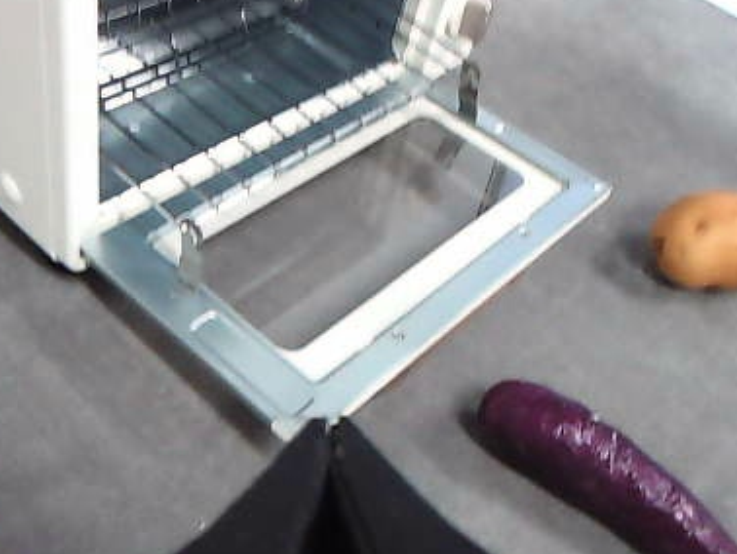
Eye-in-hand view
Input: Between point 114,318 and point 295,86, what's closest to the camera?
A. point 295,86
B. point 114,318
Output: B
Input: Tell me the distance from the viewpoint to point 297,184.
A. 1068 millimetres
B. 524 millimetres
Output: B
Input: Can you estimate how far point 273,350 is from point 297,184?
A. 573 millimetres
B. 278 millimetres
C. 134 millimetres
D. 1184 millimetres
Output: C
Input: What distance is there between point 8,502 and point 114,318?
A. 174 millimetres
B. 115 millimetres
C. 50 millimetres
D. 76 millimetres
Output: B
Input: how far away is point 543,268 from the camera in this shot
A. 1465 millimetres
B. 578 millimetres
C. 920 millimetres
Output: B
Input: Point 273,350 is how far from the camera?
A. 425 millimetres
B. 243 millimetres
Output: A
